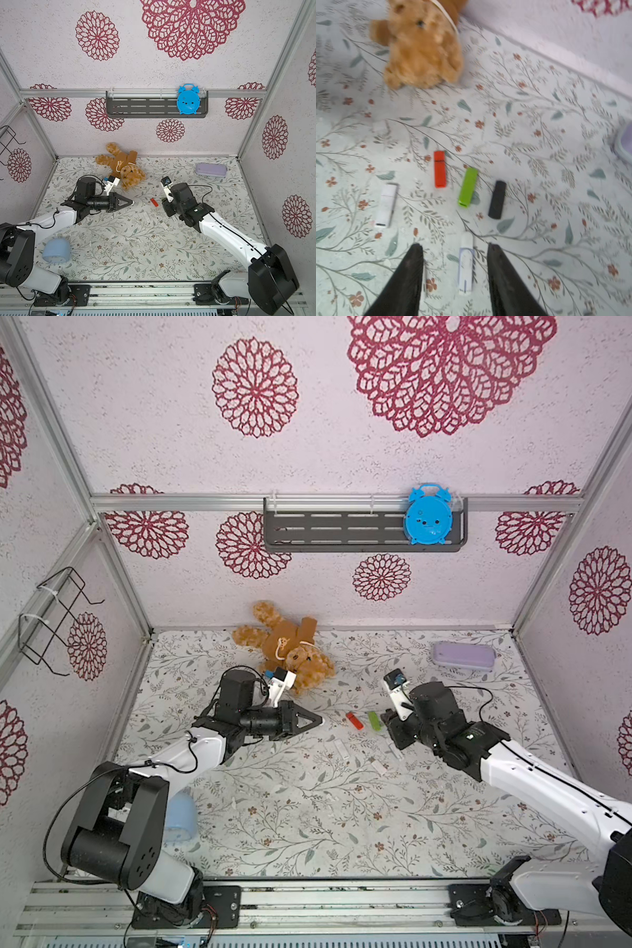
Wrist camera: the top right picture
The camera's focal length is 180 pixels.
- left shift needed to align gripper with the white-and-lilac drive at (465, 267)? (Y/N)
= N.
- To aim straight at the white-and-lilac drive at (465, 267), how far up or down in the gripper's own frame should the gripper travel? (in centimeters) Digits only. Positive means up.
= -13.4
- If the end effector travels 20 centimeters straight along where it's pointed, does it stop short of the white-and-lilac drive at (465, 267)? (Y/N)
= N.
